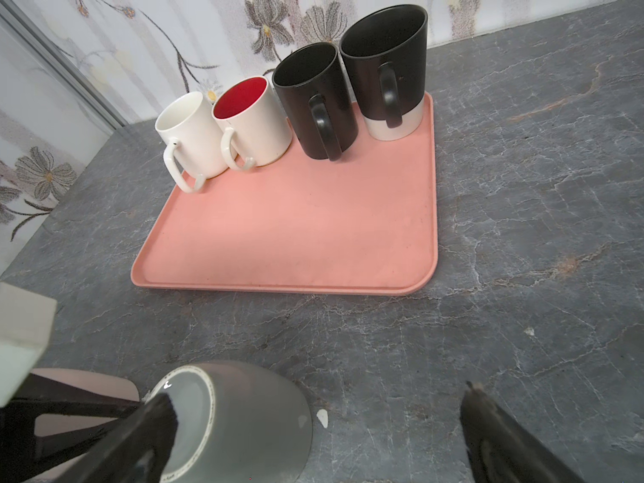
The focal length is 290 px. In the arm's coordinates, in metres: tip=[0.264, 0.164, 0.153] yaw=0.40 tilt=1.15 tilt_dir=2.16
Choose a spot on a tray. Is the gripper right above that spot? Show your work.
Tray: pixel (302, 224)
Where the gripper would land: (391, 444)
Gap right in the picture ≈ -0.068 m
Gap up in the picture ≈ 0.201 m
Picture right, in the arm's axes = (cos(yaw), sin(yaw)) = (cos(0.40), sin(0.40)) = (0.921, 0.389)
Picture up, in the arm's axes = (-sin(yaw), cos(yaw)) = (-0.389, 0.921)
Move = gap right × picture right + gap up × picture up = -0.068 × (0.921, 0.389) + 0.201 × (-0.389, 0.921) = (-0.141, 0.159) m
New position = tip + move = (0.264, 0.164) + (-0.141, 0.159) = (0.123, 0.323) m
Distance to move = √((-0.141)² + 0.159²) = 0.213 m
Lined up (within 0.02 m)? 0.213 ≥ 0.02, so no
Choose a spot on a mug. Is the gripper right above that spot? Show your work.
Mug: pixel (387, 25)
Where the gripper would land: (391, 444)
Gap right in the picture ≈ 0.070 m
Gap up in the picture ≈ 0.349 m
Picture right, in the arm's axes = (cos(yaw), sin(yaw)) = (cos(0.40), sin(0.40)) = (0.921, 0.389)
Picture up, in the arm's axes = (-sin(yaw), cos(yaw)) = (-0.389, 0.921)
Move = gap right × picture right + gap up × picture up = 0.070 × (0.921, 0.389) + 0.349 × (-0.389, 0.921) = (-0.071, 0.349) m
New position = tip + move = (0.264, 0.164) + (-0.071, 0.349) = (0.193, 0.513) m
Distance to move = √((-0.071)² + 0.349²) = 0.356 m
Lined up (within 0.02 m)? 0.356 ≥ 0.02, so no
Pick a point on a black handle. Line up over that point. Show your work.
Black handle: pixel (321, 119)
Where the gripper would land: (391, 444)
Gap right in the picture ≈ -0.015 m
Gap up in the picture ≈ 0.259 m
Picture right, in the arm's axes = (cos(yaw), sin(yaw)) = (cos(0.40), sin(0.40)) = (0.921, 0.389)
Picture up, in the arm's axes = (-sin(yaw), cos(yaw)) = (-0.389, 0.921)
Move = gap right × picture right + gap up × picture up = -0.015 × (0.921, 0.389) + 0.259 × (-0.389, 0.921) = (-0.115, 0.233) m
New position = tip + move = (0.264, 0.164) + (-0.115, 0.233) = (0.149, 0.397) m
Distance to move = √((-0.115)² + 0.233²) = 0.260 m
Lined up to begin with (within 0.02 m)? 0.260 ≥ 0.02, so no
